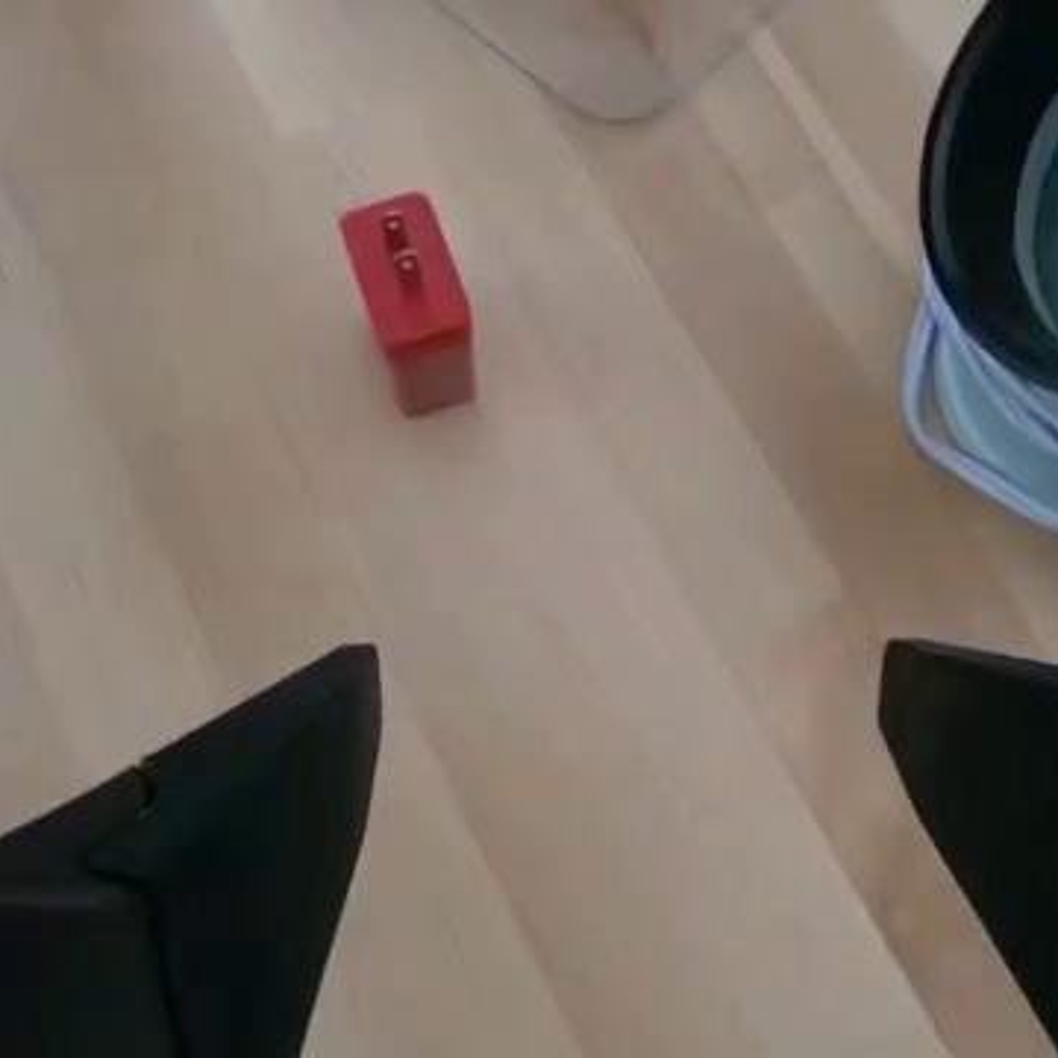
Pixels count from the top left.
Operator: Edge to edge, how wide is the red block @ <412, 289>?
[A] 2 inches [B] 3 inches [C] 1 inch
Robot: [C] 1 inch
Operator: Work out how far the red block @ <412, 289> is from the camera's viewpoint.
[A] 11 inches [B] 6 inches [C] 3 inches
Robot: [A] 11 inches
